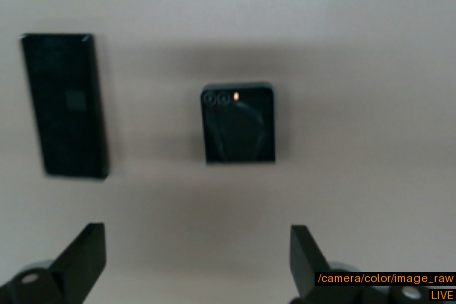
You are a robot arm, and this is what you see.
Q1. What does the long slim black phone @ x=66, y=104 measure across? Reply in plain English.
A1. The long slim black phone @ x=66, y=104 measures 73 mm across.

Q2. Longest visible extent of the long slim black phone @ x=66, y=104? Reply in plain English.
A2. The overall length of the long slim black phone @ x=66, y=104 works out to 158 mm.

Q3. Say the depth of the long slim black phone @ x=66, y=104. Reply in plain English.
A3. The long slim black phone @ x=66, y=104 is at a depth of 323 mm.

